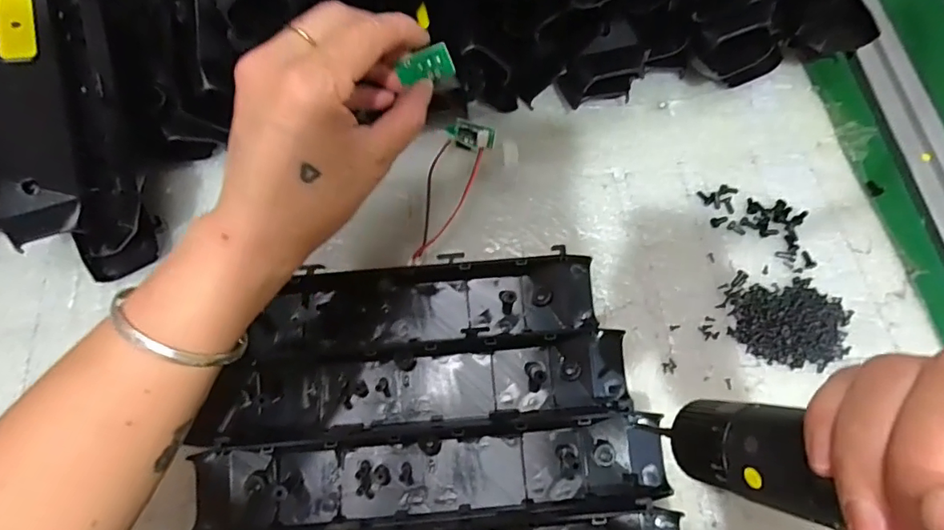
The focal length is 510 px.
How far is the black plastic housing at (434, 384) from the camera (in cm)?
31.9
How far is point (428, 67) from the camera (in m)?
0.259
